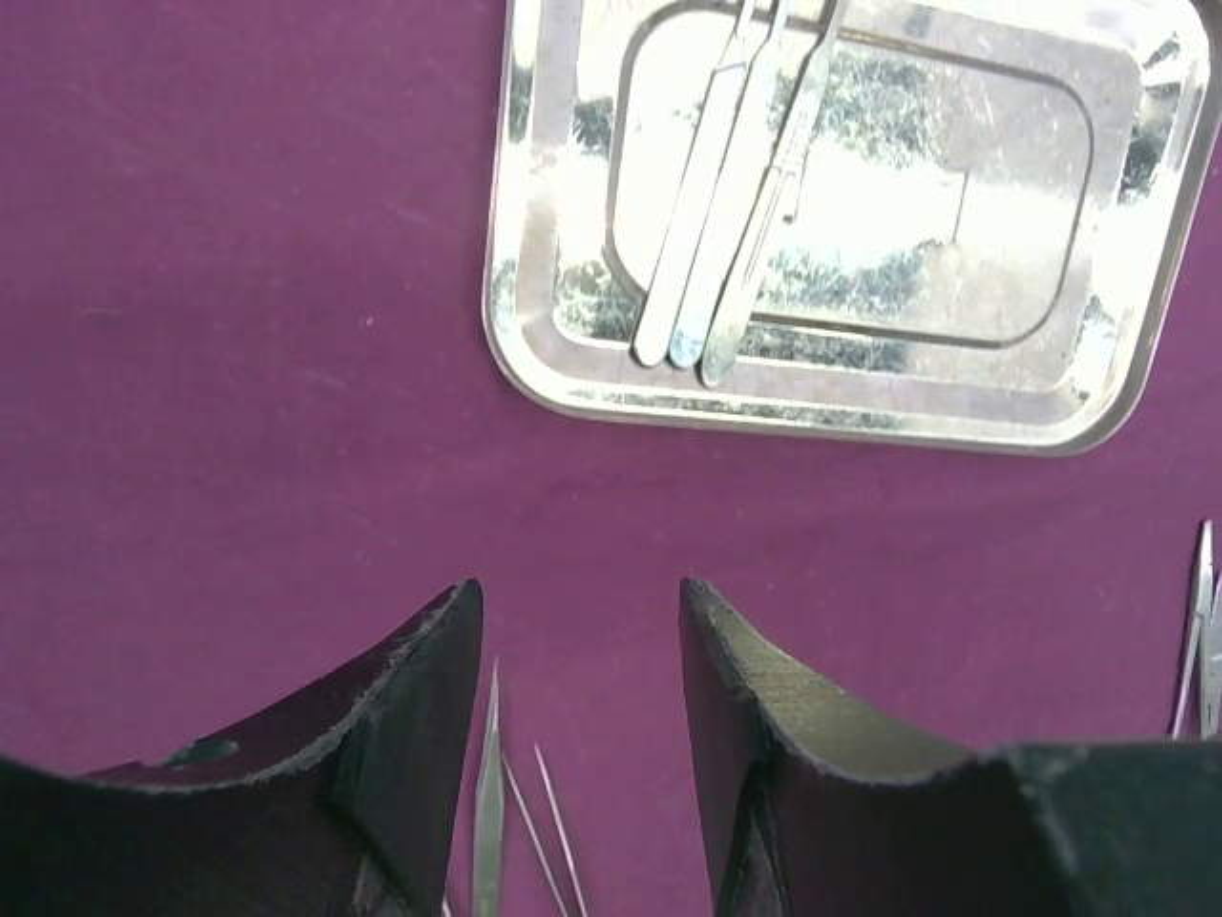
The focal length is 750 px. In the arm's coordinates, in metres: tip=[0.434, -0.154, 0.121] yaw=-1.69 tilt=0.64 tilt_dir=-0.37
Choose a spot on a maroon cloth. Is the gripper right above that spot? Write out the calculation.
Maroon cloth: at (270, 440)
Where the gripper would land: (536, 470)
Offset right in the picture ≈ -0.081 m
Offset up in the picture ≈ 0.013 m
Picture right, in the arm's axes = (cos(yaw), sin(yaw)) = (cos(-1.69), sin(-1.69)) = (-0.119, -0.993)
Picture up, in the arm's axes = (-sin(yaw), cos(yaw)) = (0.993, -0.119)
Move = offset right · picture right + offset up · picture up = -0.081 · (-0.119, -0.993) + 0.013 · (0.993, -0.119) = (0.023, 0.079) m
New position = tip + move = (0.434, -0.154) + (0.023, 0.079) = (0.457, -0.075) m
Length of the move = √(0.023² + 0.079²) = 0.082 m
Lined up (within 0.02 m)? 0.082 ≥ 0.02, so no
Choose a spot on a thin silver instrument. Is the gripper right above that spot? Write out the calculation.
Thin silver instrument: at (783, 182)
Where the gripper would land: (536, 470)
Offset right in the picture ≈ 0.082 m
Offset up in the picture ≈ 0.093 m
Picture right, in the arm's axes = (cos(yaw), sin(yaw)) = (cos(-1.69), sin(-1.69)) = (-0.119, -0.993)
Picture up, in the arm's axes = (-sin(yaw), cos(yaw)) = (0.993, -0.119)
Move = offset right · picture right + offset up · picture up = 0.082 · (-0.119, -0.993) + 0.093 · (0.993, -0.119) = (0.083, -0.092) m
New position = tip + move = (0.434, -0.154) + (0.083, -0.092) = (0.517, -0.246) m
Length of the move = √(0.083² + (-0.092)²) = 0.124 m
Lined up (within 0.02 m)? 0.124 ≥ 0.02, so no
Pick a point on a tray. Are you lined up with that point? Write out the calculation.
Tray: at (965, 291)
Where the gripper would land: (536, 470)
Offset right in the picture ≈ 0.154 m
Offset up in the picture ≈ 0.060 m
Picture right, in the arm's axes = (cos(yaw), sin(yaw)) = (cos(-1.69), sin(-1.69)) = (-0.119, -0.993)
Picture up, in the arm's axes = (-sin(yaw), cos(yaw)) = (0.993, -0.119)
Move = offset right · picture right + offset up · picture up = 0.154 · (-0.119, -0.993) + 0.060 · (0.993, -0.119) = (0.041, -0.160) m
New position = tip + move = (0.434, -0.154) + (0.041, -0.160) = (0.475, -0.314) m
Length of the move = √(0.041² + (-0.160)²) = 0.165 m
Lined up (within 0.02 m)? 0.165 ≥ 0.02, so no
